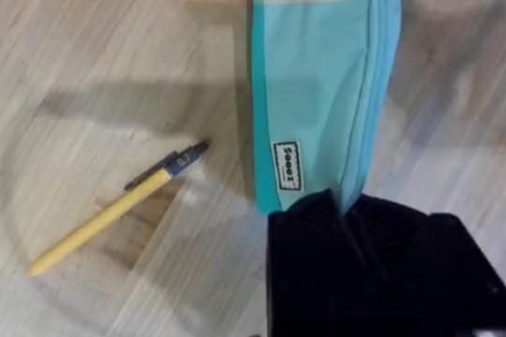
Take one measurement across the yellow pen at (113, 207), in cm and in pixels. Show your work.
Actual span ≈ 14.6 cm
Endpoints: (29, 269), (206, 140)
Span in the image = sqrt((206 - 29)^2 + (269 - 140)^2) = 219 px
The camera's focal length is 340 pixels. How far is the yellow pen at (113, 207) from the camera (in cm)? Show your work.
Depth = focal length * actual span / span in the image = 340 * 14.6 / 219 = 22.7 cm
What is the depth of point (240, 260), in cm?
26.5
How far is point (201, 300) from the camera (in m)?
0.260
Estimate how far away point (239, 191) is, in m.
0.260
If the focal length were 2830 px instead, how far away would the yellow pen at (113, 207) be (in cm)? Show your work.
Depth = focal length * actual span / span in the image = 2830 * 14.6 / 219 = 188.7 cm
